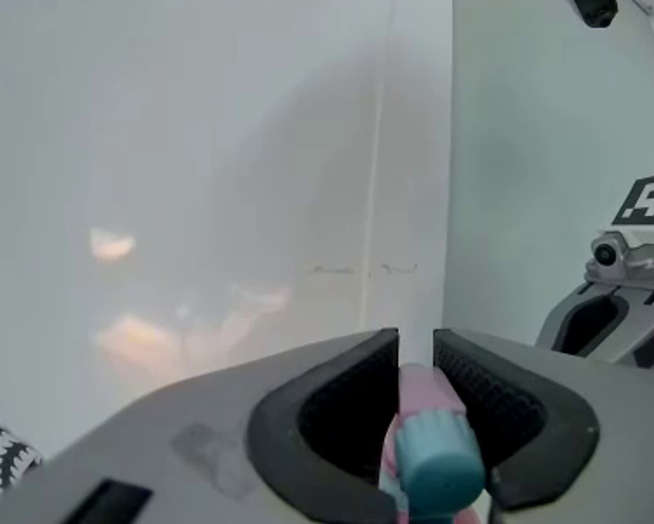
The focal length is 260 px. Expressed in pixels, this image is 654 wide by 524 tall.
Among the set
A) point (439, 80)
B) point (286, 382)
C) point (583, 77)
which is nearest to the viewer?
point (286, 382)

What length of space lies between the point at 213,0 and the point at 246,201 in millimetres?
289

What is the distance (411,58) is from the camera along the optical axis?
25.4 cm

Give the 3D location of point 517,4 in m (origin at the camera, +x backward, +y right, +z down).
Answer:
(-0.377, 0.487, -0.717)

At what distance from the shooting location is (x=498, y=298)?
45.4 centimetres

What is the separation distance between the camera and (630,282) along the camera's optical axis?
0.104 m

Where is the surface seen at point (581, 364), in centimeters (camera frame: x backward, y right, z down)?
(-5.4, 7.1, 3.6)

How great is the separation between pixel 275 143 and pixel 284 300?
0.165 m

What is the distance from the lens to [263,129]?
0.894ft

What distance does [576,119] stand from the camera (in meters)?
0.410

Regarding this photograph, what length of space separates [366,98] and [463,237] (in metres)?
0.316

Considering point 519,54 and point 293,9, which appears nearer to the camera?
point 293,9

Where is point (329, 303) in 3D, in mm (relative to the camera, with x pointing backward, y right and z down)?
(-286, 2, 44)

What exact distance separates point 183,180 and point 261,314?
16.4cm

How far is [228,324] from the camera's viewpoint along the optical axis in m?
0.289

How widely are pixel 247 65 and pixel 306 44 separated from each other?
0.076 meters

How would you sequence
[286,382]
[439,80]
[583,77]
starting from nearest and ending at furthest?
[286,382], [439,80], [583,77]

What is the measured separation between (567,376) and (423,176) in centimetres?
25.8

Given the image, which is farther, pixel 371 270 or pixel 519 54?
pixel 519 54

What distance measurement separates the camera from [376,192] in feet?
0.903

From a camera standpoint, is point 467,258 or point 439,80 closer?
point 439,80

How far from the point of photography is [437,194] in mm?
272

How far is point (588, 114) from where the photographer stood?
0.406 m
